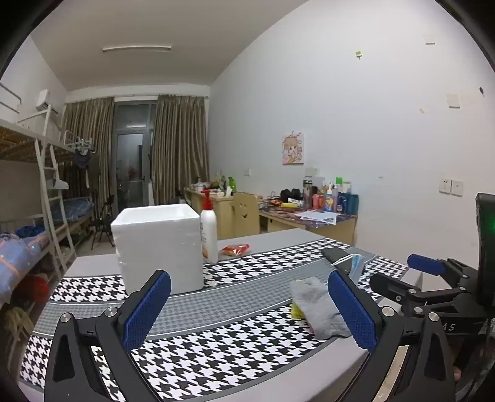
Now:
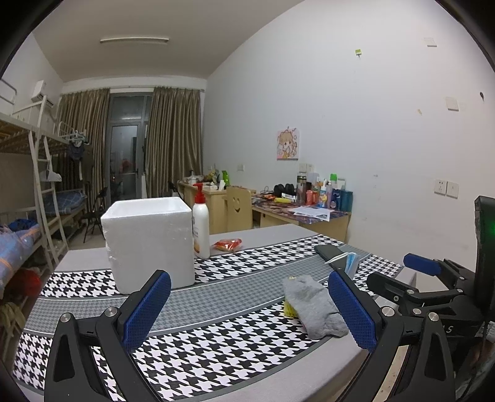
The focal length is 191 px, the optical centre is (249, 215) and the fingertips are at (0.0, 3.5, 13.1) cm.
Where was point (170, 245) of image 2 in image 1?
[179, 251]
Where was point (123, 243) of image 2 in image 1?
[134, 248]
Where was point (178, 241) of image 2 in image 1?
[187, 246]
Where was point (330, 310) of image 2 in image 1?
[336, 310]
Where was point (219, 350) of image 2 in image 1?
[228, 351]
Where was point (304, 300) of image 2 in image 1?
[311, 301]
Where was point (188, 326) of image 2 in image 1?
[198, 328]
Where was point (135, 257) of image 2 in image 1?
[145, 262]
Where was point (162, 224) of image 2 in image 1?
[171, 230]
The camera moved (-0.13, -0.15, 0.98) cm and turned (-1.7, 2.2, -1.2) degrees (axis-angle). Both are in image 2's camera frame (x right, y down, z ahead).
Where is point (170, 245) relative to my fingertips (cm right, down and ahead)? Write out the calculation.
Same point in image 1: (179, 251)
Lens distortion: small
With the camera's turn undone = (179, 251) rotated by (1.7, -2.2, 1.2) degrees = (170, 244)
Disparity in y = 244 − 245 = -1 px, too small to triangulate
Estimated depth ≈ 32.7 cm
Right of the camera ≈ -14.4 cm
Down from the camera ≈ 5.6 cm
From the fingertips = (right, down, depth) − fingertips = (-14.4, 5.6, 32.7) − (0.0, 3.5, 13.1) = (-14.4, 2.1, 19.6) cm
Between the fingers? no
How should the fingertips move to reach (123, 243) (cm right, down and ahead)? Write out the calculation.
Same point in image 1: (134, 248)
Lens distortion: too large to triangulate
Estimated depth ≈ 28.1 cm
Right of the camera ≈ -22.0 cm
Down from the camera ≈ 4.9 cm
From the fingertips = (right, down, depth) − fingertips = (-22.0, 4.9, 28.1) − (0.0, 3.5, 13.1) = (-22.0, 1.4, 15.0) cm
Between the fingers? no
